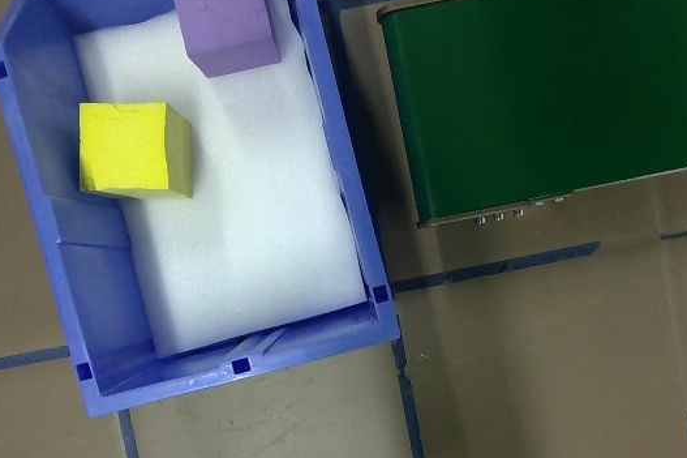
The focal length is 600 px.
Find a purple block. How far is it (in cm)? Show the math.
Position in the image: (223, 26)
Edge pixels: (182, 31), (268, 11)
Size in the image = √((268 − 182)² + (31 − 11)²) = 88 px
True size ≈ 6.0 cm
Depth = focal length × true size ÷ size in the image = 600 × 6.0 ÷ 88 = 40.9 cm
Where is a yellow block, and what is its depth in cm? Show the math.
Position in the image: (136, 152)
Edge pixels: (80, 150), (192, 150)
Size in the image = 192 − 80 = 112 px
True size ≈ 8.0 cm
Depth = focal length × true size ÷ size in the image = 600 × 8.0 ÷ 112 = 42.9 cm
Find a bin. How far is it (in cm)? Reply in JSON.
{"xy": [241, 358], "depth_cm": 36.7}
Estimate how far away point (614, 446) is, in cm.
51.6
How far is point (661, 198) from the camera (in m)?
0.506
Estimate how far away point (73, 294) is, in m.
0.375
